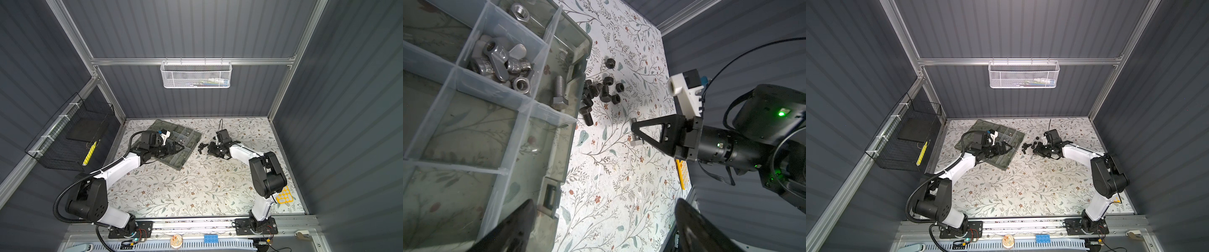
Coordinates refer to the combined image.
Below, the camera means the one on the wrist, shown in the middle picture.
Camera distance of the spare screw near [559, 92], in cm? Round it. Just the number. 22
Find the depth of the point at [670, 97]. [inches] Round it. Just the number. 25
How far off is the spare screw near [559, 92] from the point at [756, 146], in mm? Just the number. 314
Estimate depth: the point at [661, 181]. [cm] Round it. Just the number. 47
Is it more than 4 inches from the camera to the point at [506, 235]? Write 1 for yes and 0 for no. 0
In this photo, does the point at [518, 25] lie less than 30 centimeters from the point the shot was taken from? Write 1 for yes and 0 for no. 1
